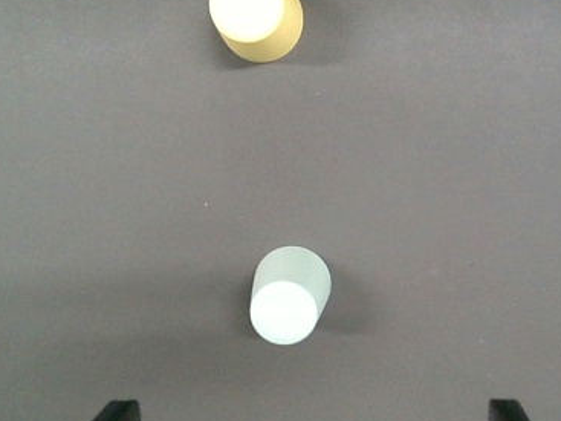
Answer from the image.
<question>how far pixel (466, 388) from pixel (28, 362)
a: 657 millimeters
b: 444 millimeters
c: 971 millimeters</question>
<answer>b</answer>
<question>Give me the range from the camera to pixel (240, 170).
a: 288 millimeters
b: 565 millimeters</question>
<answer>b</answer>
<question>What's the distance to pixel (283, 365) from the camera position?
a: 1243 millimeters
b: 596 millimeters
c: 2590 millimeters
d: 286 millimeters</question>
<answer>b</answer>
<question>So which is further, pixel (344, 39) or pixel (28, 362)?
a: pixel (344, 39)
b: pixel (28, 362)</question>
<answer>b</answer>
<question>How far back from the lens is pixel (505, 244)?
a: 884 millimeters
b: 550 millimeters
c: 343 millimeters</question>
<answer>b</answer>
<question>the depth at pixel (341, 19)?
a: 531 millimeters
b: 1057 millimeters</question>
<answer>a</answer>
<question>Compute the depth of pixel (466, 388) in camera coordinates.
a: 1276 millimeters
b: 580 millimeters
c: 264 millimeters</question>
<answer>b</answer>
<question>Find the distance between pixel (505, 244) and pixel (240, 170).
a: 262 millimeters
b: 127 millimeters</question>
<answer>a</answer>
